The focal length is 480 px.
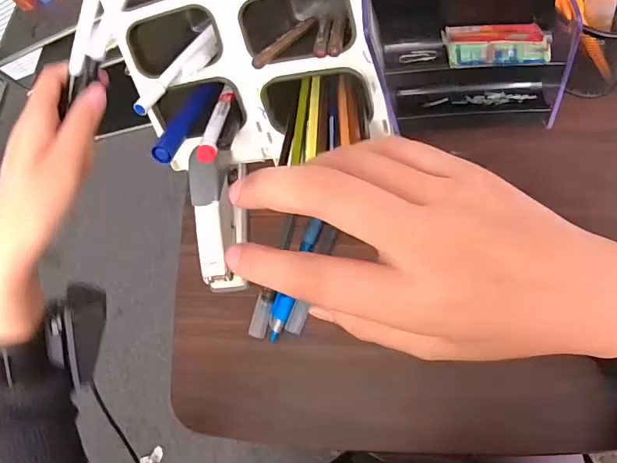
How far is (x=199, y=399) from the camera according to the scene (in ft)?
1.308

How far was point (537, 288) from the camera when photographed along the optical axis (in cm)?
15.6

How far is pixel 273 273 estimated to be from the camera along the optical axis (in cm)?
16.4

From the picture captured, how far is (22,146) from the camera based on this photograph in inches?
9.04

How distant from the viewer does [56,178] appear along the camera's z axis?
232mm

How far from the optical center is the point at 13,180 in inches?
8.92

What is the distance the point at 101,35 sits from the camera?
0.255 m

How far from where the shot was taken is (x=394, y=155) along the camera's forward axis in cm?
17.3

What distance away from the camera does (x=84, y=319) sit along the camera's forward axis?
279mm

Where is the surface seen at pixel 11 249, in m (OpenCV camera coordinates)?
(-0.163, 0.006, 0.226)
